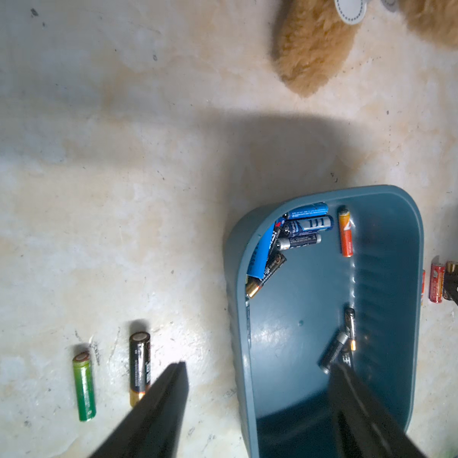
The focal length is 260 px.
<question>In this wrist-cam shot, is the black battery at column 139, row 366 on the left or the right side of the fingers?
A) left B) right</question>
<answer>A</answer>
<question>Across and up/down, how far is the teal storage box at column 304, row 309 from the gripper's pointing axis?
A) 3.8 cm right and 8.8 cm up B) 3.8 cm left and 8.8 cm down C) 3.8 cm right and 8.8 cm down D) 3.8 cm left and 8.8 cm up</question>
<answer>C</answer>
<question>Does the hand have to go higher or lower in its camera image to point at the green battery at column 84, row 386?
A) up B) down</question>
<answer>B</answer>
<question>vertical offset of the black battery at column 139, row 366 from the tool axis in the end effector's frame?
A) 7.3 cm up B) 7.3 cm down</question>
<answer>B</answer>
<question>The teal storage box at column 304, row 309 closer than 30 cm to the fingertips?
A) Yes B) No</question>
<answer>A</answer>
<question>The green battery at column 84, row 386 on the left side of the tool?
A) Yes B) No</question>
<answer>A</answer>
